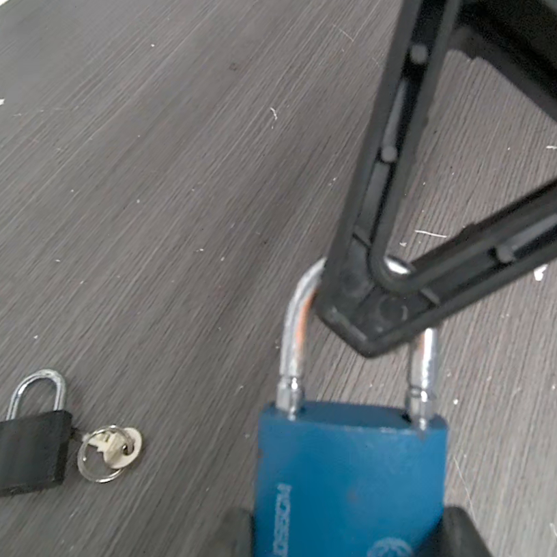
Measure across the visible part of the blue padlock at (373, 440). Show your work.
Physical size ~ 3.7 cm
Opposite edges: (259, 434), (446, 445)
Apparent size = sqrt((446 - 259)**2 + (445 - 434)**2) = 187 px
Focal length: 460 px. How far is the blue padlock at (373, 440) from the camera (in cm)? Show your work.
Distance from the camera = focal length * physical size / apparent size = 460 * 3.7 / 187 = 9.1 cm
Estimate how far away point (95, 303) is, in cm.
24.4
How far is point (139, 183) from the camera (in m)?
0.288
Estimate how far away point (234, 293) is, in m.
0.240
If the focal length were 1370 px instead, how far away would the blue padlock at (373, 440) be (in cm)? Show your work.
Distance from the camera = focal length * physical size / apparent size = 1370 * 3.7 / 187 = 27.1 cm
